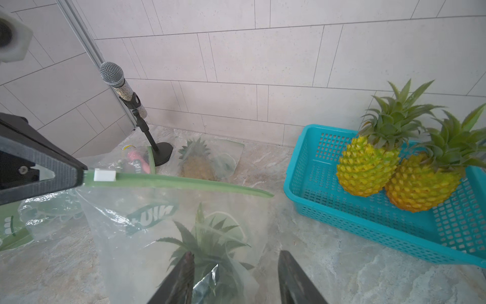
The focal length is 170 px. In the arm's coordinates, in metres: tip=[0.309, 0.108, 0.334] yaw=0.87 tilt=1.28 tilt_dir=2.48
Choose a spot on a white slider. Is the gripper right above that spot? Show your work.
White slider: pixel (105, 175)
Where the gripper would land: below the picture
Gap right in the picture ~ -0.112 m
Gap up in the picture ~ 0.063 m
Picture right, in the arm's axes = (cos(yaw), sin(yaw)) = (cos(0.87), sin(0.87)) = (0.645, 0.764)
Picture up, in the arm's axes = (-sin(yaw), cos(yaw)) = (-0.764, 0.645)
Move = gap right * picture right + gap up * picture up = -0.112 * (0.645, 0.764) + 0.063 * (-0.764, 0.645) = (-0.120, -0.045) m
Target = tip + move = (0.309, 0.108) + (-0.120, -0.045) = (0.189, 0.063) m
Distance to move = sqrt((-0.120)**2 + (-0.045)**2) = 0.128 m
Lined up (within 0.02 m)? 0.128 >= 0.02, so no
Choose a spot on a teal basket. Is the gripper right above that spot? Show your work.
Teal basket: pixel (302, 163)
Where the gripper would land: below the picture
Gap right in the picture ~ 0.157 m
Gap up in the picture ~ 0.310 m
Picture right, in the arm's axes = (cos(yaw), sin(yaw)) = (cos(0.87), sin(0.87)) = (0.645, 0.764)
Picture up, in the arm's axes = (-sin(yaw), cos(yaw)) = (-0.764, 0.645)
Move = gap right * picture right + gap up * picture up = 0.157 * (0.645, 0.764) + 0.310 * (-0.764, 0.645) = (-0.136, 0.320) m
Target = tip + move = (0.309, 0.108) + (-0.136, 0.320) = (0.173, 0.428) m
Distance to move = sqrt((-0.136)**2 + 0.320**2) = 0.348 m
Lined up (within 0.02 m)? 0.348 >= 0.02, so no
